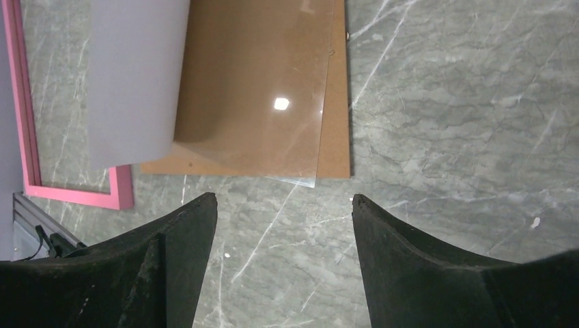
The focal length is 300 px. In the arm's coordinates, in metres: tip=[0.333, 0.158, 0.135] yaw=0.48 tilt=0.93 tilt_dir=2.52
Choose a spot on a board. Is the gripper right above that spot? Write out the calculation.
Board: pixel (252, 83)
Where the gripper would land: (364, 175)
Offset right in the image ≈ -0.114 m
Offset up in the image ≈ 0.088 m
Image right, in the arm's axes = (cos(yaw), sin(yaw)) = (cos(0.48), sin(0.48)) = (0.887, 0.462)
Image up, in the arm's axes = (-sin(yaw), cos(yaw)) = (-0.462, 0.887)
Move = offset right × image right + offset up × image up = -0.114 × (0.887, 0.462) + 0.088 × (-0.462, 0.887) = (-0.142, 0.025) m
Goal = tip + move = (0.333, 0.158) + (-0.142, 0.025) = (0.191, 0.183) m
Length of the move = √((-0.142)² + 0.025²) = 0.144 m
Lined up (within 0.02 m)? 0.144 ≥ 0.02, so no
